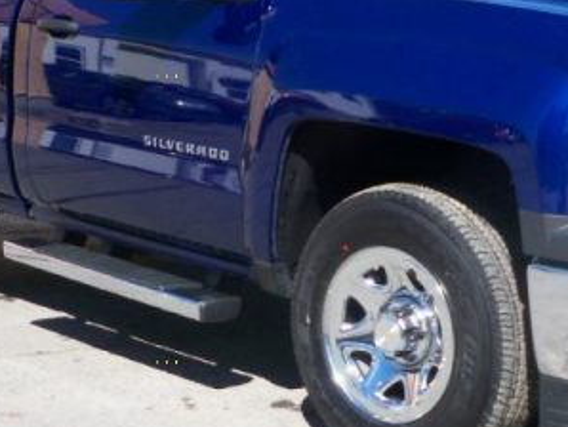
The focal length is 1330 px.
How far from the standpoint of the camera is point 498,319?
12.0ft

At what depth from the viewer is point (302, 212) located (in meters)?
4.39

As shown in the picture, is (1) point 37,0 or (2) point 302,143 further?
(1) point 37,0

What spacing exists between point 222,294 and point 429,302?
37.7 inches

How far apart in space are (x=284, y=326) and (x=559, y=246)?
2660 millimetres

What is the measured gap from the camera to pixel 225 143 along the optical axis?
14.5ft

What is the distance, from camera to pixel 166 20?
467 cm

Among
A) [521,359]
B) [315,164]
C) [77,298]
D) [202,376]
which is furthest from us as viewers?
[77,298]

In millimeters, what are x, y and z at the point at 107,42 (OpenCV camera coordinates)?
(-648, -629, 4926)

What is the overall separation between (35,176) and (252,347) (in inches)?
45.0

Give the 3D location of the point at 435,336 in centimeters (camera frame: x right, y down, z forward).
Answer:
(45, 36, 391)

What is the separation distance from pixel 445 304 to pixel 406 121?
539 millimetres

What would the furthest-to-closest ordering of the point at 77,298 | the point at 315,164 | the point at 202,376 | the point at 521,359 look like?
the point at 77,298
the point at 202,376
the point at 315,164
the point at 521,359

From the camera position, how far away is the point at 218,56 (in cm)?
445

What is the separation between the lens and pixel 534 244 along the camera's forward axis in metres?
3.55

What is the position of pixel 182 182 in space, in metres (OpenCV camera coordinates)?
(-0.35, -0.11, 4.64)

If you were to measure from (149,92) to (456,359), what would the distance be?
158 cm

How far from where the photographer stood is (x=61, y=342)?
5.66 metres

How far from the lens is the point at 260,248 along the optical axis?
173 inches

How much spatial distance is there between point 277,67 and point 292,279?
2.33 feet

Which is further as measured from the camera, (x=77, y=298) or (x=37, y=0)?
(x=77, y=298)

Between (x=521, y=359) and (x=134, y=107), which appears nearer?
(x=521, y=359)

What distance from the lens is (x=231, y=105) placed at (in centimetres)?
440
